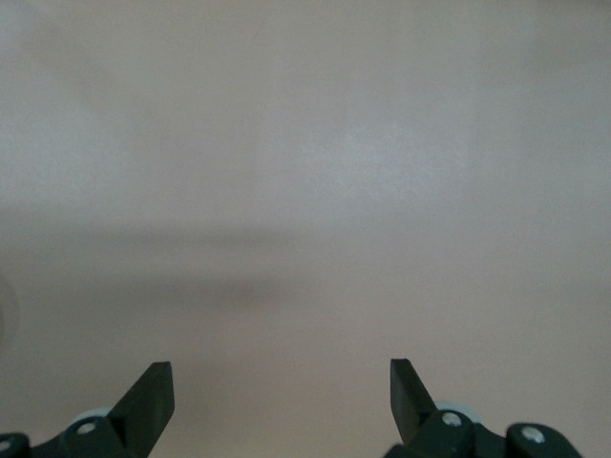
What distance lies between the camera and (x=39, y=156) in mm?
575

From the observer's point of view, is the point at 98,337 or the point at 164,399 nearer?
the point at 164,399

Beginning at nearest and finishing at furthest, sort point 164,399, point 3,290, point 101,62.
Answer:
point 164,399, point 101,62, point 3,290

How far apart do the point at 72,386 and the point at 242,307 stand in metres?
0.325

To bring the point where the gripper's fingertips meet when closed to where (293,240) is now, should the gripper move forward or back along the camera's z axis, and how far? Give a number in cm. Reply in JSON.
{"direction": "forward", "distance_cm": 42.4}

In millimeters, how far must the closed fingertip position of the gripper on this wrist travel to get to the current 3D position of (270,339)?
462

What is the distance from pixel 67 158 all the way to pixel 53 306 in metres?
0.244

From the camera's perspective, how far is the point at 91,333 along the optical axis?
609 mm

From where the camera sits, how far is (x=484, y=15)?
54.3 cm

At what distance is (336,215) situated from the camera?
0.582 m

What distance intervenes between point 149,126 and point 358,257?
38.4 centimetres

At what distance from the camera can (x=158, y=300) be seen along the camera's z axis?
1.972 ft

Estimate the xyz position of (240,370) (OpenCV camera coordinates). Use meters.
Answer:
(-0.113, 0.234, 0.615)

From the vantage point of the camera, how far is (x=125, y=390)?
621 millimetres

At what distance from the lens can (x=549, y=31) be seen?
545 mm

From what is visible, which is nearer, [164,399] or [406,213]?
[164,399]

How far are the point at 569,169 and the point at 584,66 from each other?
153 mm

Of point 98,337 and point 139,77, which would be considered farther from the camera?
point 98,337

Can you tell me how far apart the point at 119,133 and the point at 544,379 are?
798 millimetres

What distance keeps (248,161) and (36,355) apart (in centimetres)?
48.4

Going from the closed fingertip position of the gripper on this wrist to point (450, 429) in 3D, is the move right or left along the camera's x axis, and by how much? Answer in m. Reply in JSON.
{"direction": "right", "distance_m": 0.049}

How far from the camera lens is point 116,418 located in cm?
11.1

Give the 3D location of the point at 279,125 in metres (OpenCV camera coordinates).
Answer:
(-0.044, -0.161, 0.566)

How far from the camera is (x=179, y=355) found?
2.009 feet

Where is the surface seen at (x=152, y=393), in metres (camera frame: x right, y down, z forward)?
(-0.055, 0.058, 0.130)

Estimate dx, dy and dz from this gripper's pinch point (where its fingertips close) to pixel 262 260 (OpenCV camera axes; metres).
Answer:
(-0.063, -0.013, 0.428)

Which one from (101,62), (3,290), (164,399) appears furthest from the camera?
(3,290)
